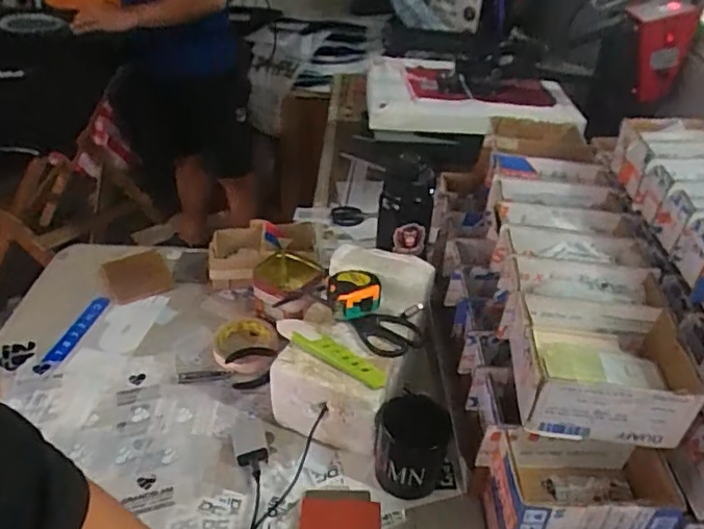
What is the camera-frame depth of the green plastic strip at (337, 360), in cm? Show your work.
Opposite edges: (294, 331), (385, 382)
True size across the view ~ 12.7 cm
Size in pixels = sqrt((385 - 294)**2 + (382 - 331)**2) = 104 px
Focal length ~ 590 px
Distance = focal length * true size / size in pixels = 590 * 12.7 / 104 = 72.0 cm
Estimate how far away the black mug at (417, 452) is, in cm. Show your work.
Opposite edges: (411, 392), (411, 500)
True size across the view ~ 12.6 cm
Size in pixels = 500 - 392 = 108 px
Distance = focal length * true size / size in pixels = 590 * 12.6 / 108 = 68.8 cm
